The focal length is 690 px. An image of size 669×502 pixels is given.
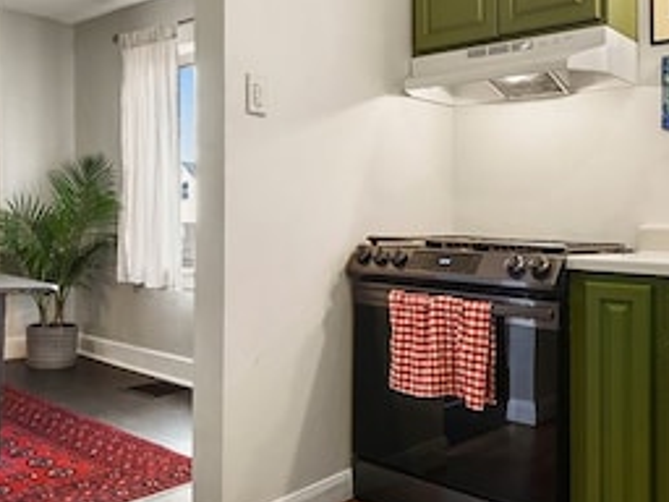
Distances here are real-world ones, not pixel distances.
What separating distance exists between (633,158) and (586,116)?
25 cm

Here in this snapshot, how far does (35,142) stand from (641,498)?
4679 mm

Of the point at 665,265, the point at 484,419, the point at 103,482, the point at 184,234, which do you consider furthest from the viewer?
the point at 184,234

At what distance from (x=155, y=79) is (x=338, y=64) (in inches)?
93.4

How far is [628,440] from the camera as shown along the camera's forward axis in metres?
1.95

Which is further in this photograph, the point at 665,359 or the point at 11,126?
the point at 11,126

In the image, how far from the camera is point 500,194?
9.63 ft

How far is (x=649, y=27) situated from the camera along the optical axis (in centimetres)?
245

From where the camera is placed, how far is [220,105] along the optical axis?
6.90 ft

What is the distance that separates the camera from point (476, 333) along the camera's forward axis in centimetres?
215

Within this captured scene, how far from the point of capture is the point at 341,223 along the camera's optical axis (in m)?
2.53

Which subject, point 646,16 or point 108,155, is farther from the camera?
point 108,155

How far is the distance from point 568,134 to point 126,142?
309 centimetres

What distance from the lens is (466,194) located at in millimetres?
3050

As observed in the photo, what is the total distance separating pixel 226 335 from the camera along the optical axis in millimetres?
2163

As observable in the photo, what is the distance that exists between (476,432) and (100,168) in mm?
3693

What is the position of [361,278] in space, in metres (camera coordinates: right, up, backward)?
(0.11, -0.09, -2.52)

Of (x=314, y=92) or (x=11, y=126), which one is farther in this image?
(x=11, y=126)

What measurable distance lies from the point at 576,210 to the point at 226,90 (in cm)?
146

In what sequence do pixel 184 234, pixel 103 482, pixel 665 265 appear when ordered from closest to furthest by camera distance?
pixel 665 265, pixel 103 482, pixel 184 234

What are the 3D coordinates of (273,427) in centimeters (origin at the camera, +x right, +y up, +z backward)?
(-19, -57, -233)

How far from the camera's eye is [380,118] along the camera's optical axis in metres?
2.68

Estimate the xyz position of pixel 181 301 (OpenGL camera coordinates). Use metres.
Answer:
(-0.95, -0.30, -4.47)
